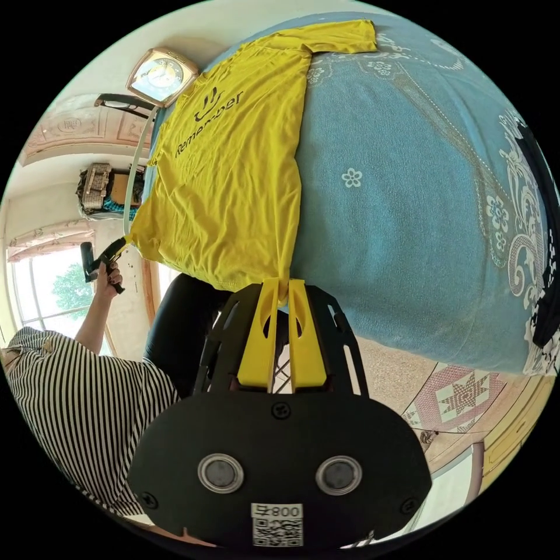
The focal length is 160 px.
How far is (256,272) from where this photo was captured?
205 millimetres

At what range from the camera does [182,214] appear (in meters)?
0.319

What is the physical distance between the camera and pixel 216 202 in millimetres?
252

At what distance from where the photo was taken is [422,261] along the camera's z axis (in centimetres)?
11.1

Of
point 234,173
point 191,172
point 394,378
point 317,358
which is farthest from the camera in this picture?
point 394,378

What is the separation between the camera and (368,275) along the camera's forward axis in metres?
0.140

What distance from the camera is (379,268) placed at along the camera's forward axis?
134 mm

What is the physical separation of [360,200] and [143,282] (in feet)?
11.744

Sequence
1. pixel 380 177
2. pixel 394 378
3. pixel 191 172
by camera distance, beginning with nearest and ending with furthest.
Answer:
pixel 380 177 → pixel 191 172 → pixel 394 378

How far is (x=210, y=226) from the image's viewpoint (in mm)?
260

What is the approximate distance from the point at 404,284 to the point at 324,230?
94 mm

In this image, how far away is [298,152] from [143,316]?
3.819m

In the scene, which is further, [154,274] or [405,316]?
[154,274]

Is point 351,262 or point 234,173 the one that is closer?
point 351,262

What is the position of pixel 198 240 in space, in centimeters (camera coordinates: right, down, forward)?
(-15.9, -8.4, 28.2)

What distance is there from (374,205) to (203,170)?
1.076 ft

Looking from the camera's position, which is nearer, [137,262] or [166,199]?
[166,199]

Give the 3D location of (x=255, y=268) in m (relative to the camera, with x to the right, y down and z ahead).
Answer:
(-0.034, -0.020, 0.207)

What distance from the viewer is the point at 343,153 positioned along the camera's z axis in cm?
13.6

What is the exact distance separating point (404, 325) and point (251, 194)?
245mm

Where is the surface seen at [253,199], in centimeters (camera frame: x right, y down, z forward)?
(-4.0, -11.7, 20.8)

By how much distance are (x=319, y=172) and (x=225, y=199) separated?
0.521ft

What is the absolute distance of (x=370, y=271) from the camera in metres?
0.139
